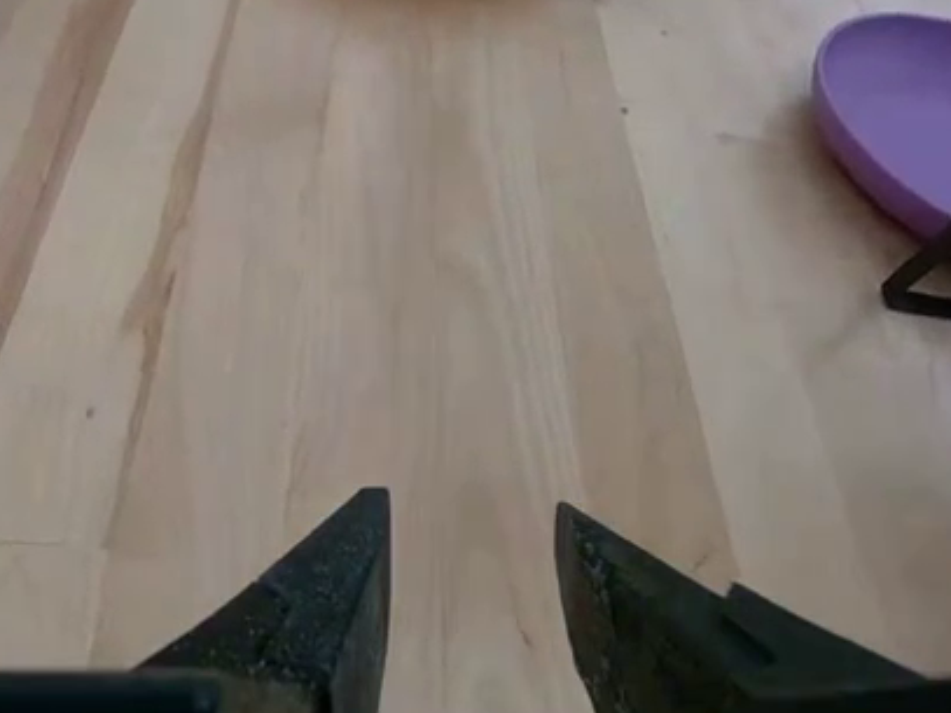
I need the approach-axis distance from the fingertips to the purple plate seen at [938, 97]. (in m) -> 0.341 metres.
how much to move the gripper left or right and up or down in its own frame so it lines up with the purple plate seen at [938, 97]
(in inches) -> Right 11.2 inches and up 2.4 inches.
